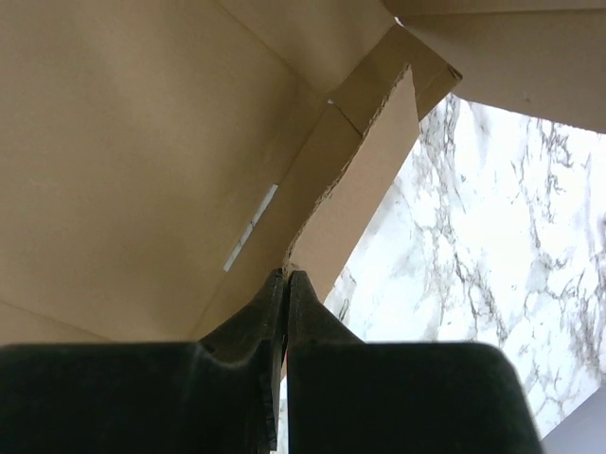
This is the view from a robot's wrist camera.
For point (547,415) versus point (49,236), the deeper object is point (547,415).
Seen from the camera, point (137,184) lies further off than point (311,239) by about 44 millimeters.
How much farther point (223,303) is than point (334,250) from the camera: 52 millimeters.
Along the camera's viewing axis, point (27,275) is 181 millimeters out.
